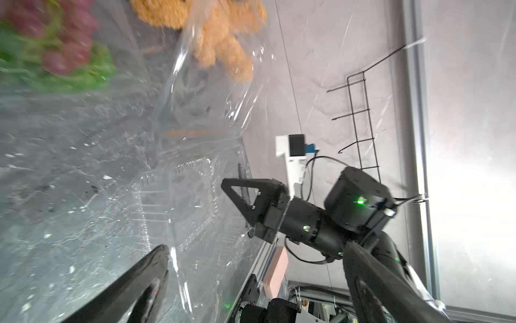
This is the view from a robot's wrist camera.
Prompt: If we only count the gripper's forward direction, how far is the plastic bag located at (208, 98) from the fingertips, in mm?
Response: ~408 millimeters.

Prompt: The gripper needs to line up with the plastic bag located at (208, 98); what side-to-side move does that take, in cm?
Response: Left 12.3 centimeters.

